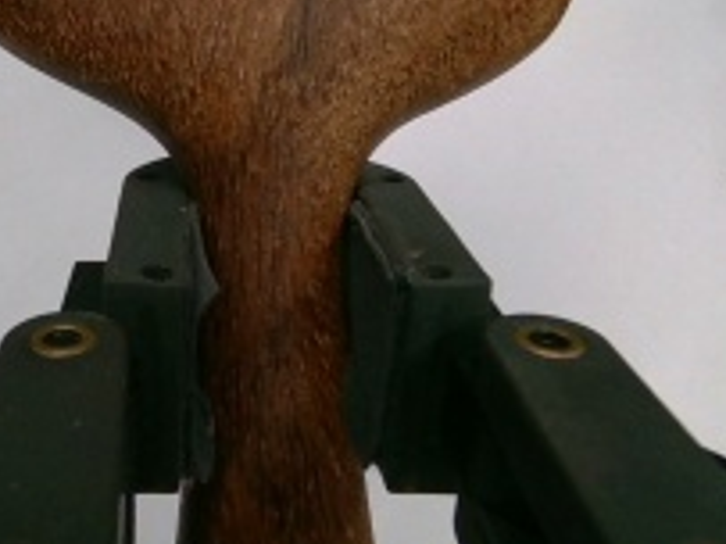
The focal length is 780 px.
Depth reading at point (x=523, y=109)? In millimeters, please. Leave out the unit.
319
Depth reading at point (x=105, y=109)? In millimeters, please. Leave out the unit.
264
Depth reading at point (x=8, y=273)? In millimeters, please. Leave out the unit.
227
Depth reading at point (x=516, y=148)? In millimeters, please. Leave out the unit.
308
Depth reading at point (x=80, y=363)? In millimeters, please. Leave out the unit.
66
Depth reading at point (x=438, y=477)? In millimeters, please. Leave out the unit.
87
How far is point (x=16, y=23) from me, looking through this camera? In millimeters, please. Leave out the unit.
81
